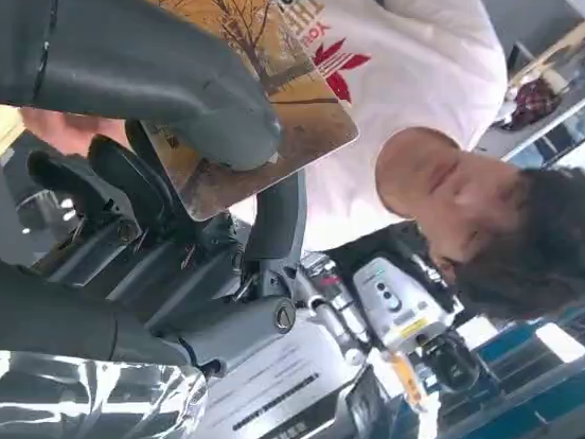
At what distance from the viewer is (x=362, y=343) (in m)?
2.001

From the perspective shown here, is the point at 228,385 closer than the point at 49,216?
No

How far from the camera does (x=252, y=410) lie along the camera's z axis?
729.9 cm

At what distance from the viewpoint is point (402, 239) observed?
200.8 centimetres

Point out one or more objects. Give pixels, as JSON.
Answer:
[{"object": "card", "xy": [258, 73]}]

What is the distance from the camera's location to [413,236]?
6.663 ft

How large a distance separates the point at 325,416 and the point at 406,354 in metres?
5.690

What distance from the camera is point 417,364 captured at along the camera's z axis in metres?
1.917

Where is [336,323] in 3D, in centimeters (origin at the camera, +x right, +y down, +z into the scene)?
(18.8, 45.6, 202.4)

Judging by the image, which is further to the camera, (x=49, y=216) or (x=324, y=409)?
(x=324, y=409)

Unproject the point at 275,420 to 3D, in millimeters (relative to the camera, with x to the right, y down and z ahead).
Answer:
(-285, 3161, 7227)

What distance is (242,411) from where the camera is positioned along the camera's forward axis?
7327 mm

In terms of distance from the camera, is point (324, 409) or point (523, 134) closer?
point (523, 134)

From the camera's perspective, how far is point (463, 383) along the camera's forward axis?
1.922 metres

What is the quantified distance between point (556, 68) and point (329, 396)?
5815 mm

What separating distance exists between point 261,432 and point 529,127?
6312 millimetres

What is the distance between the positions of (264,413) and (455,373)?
5975 millimetres

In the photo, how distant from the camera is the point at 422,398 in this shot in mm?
1834
